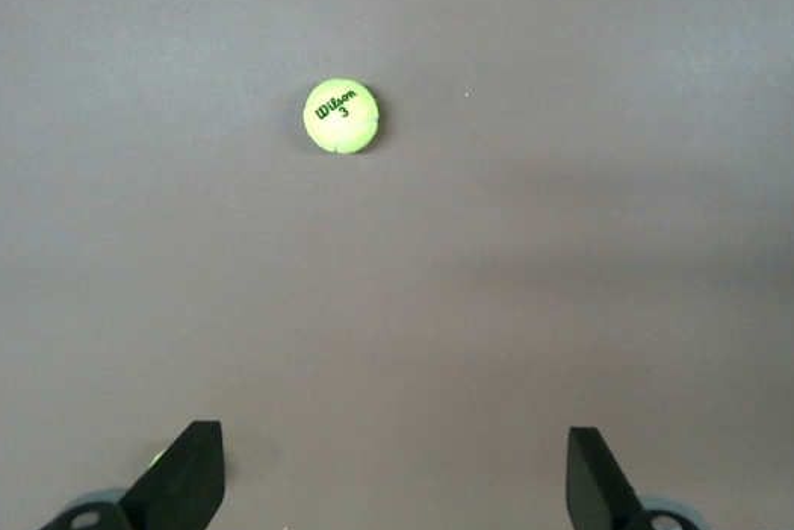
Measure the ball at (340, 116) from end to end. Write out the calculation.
Real size ≈ 7.0 cm
Endpoints: (303, 116), (380, 116)
Apparent size = 380 − 303 = 77 px
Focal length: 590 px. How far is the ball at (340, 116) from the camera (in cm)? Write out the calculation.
Depth = focal length × real size ÷ apparent size = 590 × 7.0 ÷ 77 = 53.6 cm
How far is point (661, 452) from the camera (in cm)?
66.9
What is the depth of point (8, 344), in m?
0.622
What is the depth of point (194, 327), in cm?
62.4
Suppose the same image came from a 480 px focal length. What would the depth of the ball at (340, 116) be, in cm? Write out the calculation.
Depth = focal length × real size ÷ apparent size = 480 × 7.0 ÷ 77 = 43.6 cm
